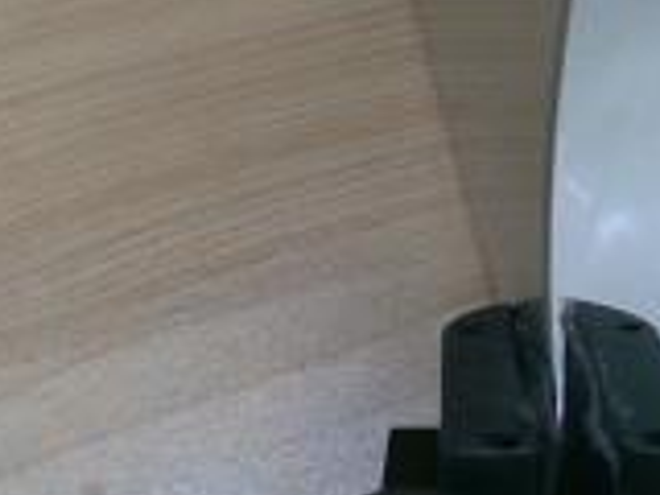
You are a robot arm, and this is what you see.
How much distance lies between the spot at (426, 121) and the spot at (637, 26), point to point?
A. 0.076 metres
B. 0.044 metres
B. 0.044 metres
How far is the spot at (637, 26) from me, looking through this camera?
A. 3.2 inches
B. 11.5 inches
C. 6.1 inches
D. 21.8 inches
C. 6.1 inches
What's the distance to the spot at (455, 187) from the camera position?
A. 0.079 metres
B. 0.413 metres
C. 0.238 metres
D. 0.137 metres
D. 0.137 metres
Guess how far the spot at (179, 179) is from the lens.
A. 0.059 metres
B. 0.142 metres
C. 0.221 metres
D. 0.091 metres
B. 0.142 metres
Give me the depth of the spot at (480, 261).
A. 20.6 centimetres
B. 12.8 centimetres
B. 12.8 centimetres
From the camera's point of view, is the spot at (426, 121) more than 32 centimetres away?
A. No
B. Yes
A. No
